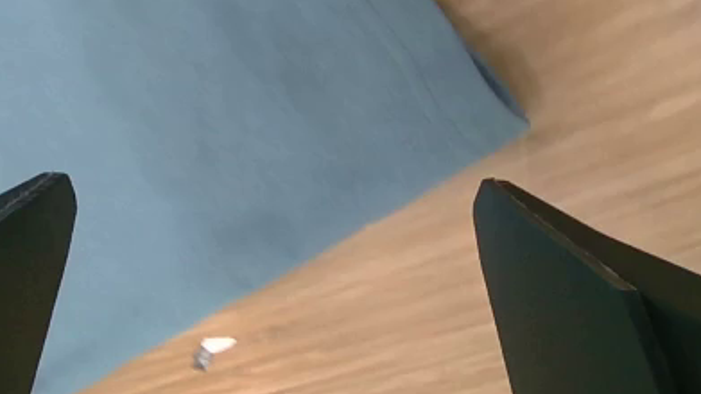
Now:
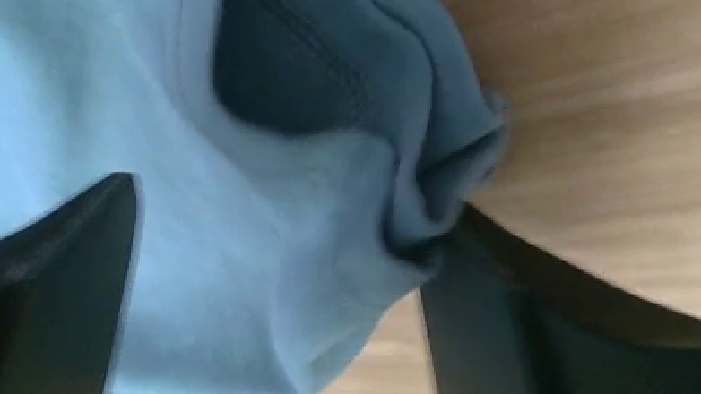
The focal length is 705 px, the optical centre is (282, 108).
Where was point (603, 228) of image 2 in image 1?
out of view
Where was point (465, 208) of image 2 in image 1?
on the gripper
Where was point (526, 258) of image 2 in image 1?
on the gripper
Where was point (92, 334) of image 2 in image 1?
on the gripper
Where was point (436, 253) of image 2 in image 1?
on the gripper
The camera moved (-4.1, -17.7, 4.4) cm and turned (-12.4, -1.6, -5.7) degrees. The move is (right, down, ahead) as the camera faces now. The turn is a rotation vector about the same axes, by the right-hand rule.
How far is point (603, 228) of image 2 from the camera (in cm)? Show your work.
Match in image 1: out of view, so can't triangulate
Estimated depth ≈ 13.7 cm
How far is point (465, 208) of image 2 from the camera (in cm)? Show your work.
Match in image 1: it moves with the camera, so can't triangulate
Estimated depth ≈ 12.0 cm
